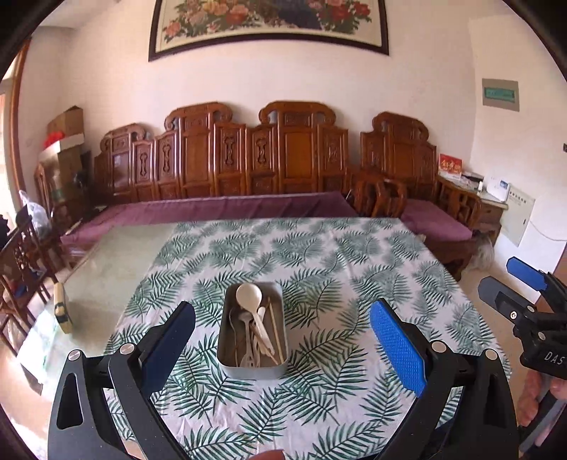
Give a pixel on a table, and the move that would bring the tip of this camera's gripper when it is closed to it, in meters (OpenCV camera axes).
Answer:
[106, 268], offset (-0.618, 0.062, 0.441)

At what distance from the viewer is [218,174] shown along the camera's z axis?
1.401 meters

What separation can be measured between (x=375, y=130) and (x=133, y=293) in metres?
1.663

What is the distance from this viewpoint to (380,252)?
671mm

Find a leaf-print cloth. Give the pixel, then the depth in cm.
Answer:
(354, 268), 60.2 cm

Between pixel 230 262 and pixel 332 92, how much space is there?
135.0cm

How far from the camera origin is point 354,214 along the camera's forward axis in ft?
3.873

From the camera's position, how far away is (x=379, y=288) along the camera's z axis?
0.528 m

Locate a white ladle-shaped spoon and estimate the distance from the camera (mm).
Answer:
(250, 295), 462 mm

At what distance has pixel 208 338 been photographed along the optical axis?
0.404 m

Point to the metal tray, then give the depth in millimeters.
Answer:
(252, 372), 310 millimeters

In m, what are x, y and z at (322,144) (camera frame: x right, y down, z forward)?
(0.265, -0.656, 1.358)

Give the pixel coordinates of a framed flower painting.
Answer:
(269, 21)

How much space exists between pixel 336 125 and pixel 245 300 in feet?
4.515

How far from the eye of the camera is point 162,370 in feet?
0.228

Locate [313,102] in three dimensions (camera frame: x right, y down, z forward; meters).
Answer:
(0.206, -0.932, 1.247)

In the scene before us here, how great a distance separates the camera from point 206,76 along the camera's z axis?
3.750ft

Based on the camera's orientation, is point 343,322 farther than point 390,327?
Yes

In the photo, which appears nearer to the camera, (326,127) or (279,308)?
(279,308)

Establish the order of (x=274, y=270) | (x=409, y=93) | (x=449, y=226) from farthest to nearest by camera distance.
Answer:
(x=409, y=93)
(x=449, y=226)
(x=274, y=270)

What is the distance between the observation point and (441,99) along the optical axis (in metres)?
1.169

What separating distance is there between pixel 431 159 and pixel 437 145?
0.174m
